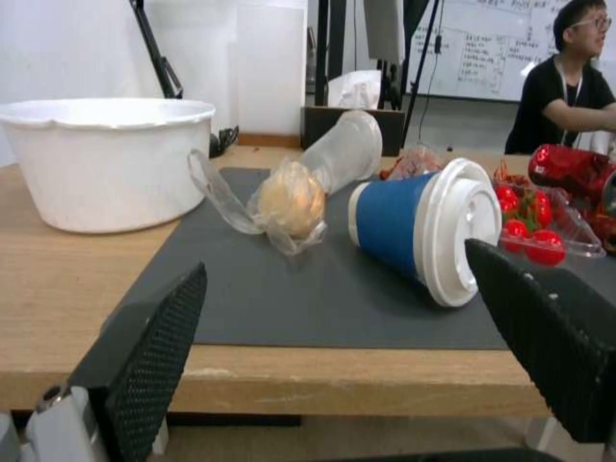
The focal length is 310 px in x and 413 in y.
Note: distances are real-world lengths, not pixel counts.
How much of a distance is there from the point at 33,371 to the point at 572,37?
2.261 m

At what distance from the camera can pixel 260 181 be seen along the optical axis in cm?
50.7

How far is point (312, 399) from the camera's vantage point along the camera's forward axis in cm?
19.3

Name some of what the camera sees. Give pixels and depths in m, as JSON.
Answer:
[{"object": "blue cup", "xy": [417, 225], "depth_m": 0.234}]

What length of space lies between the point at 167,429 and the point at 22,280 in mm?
949

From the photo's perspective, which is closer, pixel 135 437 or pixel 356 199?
pixel 135 437

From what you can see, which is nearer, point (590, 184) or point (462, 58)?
point (590, 184)

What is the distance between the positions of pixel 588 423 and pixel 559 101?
83.43 inches

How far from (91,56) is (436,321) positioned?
0.852 meters

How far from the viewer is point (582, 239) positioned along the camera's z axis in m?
0.311

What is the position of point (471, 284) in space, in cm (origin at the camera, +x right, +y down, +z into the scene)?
(12.5, 2.8, 23.6)

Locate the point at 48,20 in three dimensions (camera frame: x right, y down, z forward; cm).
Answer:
(-58.0, -36.3, 69.8)

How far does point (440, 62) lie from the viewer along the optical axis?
7.897ft

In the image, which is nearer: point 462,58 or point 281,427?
point 281,427

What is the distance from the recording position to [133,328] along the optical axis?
8.0 cm

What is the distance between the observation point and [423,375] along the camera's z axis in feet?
0.640

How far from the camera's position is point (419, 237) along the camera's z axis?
0.233 m

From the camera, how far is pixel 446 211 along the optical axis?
22.4 cm
